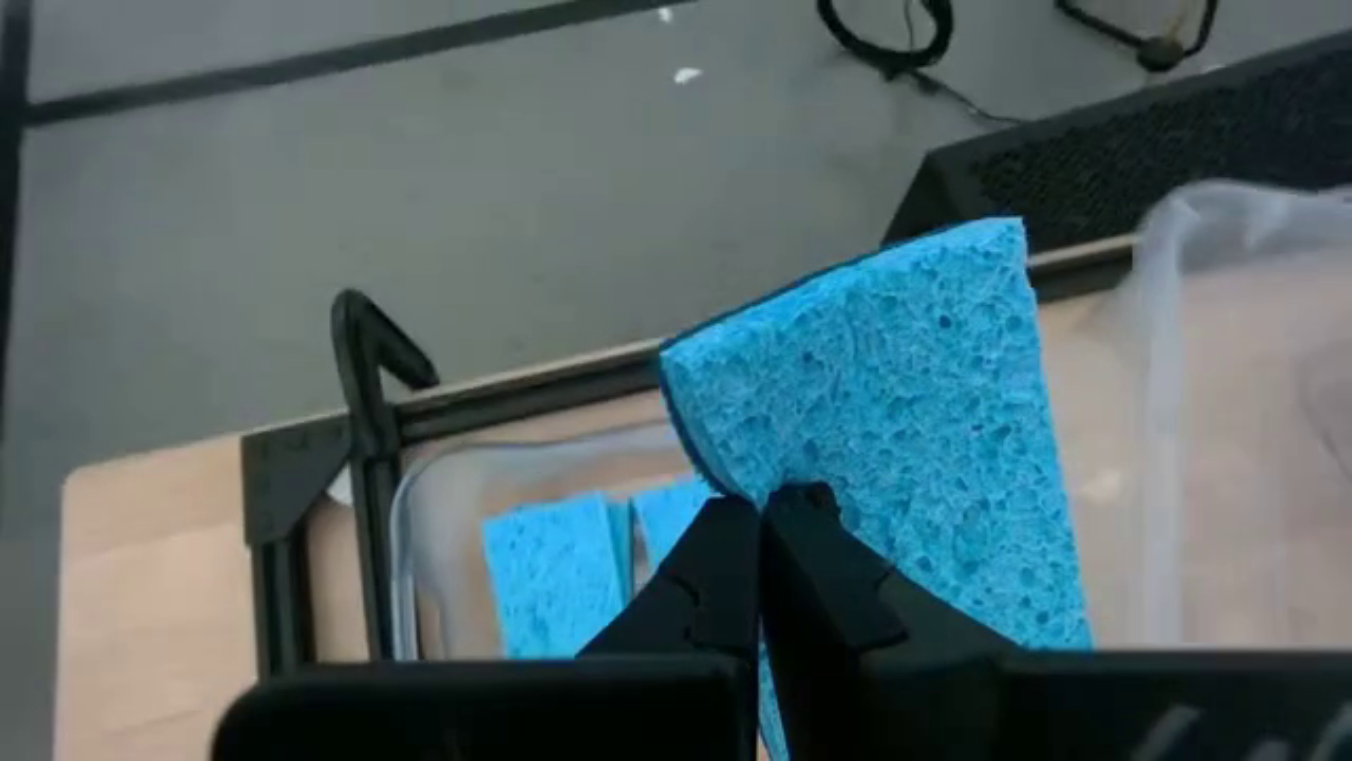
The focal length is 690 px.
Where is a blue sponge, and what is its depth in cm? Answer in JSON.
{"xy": [552, 542], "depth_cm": 33.6}
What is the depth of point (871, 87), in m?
1.456
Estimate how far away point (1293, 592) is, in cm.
35.7
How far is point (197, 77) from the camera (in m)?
1.504
